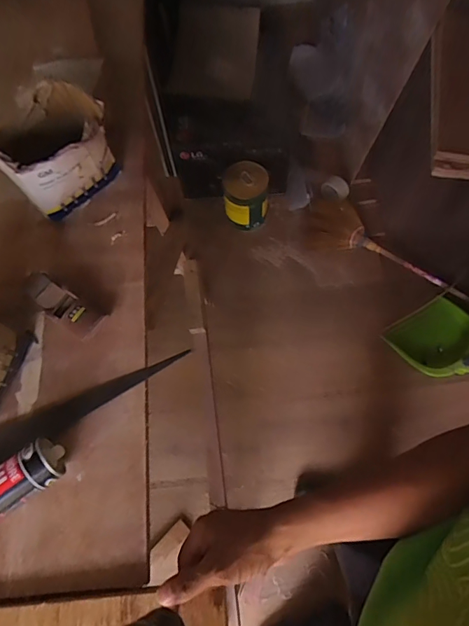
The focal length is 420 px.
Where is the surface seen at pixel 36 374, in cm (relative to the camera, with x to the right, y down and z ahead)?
(-24.2, 7.5, 51.1)

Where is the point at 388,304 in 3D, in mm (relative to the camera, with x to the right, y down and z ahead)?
(525, -27, 1417)

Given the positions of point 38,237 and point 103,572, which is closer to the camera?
point 103,572

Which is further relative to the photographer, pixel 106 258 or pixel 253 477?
pixel 253 477

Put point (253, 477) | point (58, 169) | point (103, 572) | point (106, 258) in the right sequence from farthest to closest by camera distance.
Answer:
point (253, 477)
point (106, 258)
point (58, 169)
point (103, 572)

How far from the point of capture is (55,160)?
49.7 centimetres

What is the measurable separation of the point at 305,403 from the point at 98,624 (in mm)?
1002

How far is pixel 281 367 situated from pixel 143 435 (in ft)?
3.039

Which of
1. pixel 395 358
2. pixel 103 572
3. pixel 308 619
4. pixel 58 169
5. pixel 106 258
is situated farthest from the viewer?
pixel 395 358

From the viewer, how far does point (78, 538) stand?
438 mm

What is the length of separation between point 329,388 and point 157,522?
2.141ft

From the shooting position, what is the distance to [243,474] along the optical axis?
1.240m

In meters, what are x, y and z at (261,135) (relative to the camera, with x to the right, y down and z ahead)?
(0.097, -0.639, 1.501)

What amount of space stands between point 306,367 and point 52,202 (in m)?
1.004

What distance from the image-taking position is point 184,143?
136.2cm

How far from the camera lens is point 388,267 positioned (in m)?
1.421

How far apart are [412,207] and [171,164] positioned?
876mm

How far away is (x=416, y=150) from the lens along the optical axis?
1.313 m

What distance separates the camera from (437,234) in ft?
5.073

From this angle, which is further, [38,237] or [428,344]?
[428,344]

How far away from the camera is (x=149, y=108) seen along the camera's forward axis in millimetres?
1299

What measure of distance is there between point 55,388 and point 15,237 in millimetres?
223

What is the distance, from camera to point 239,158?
4.530 ft
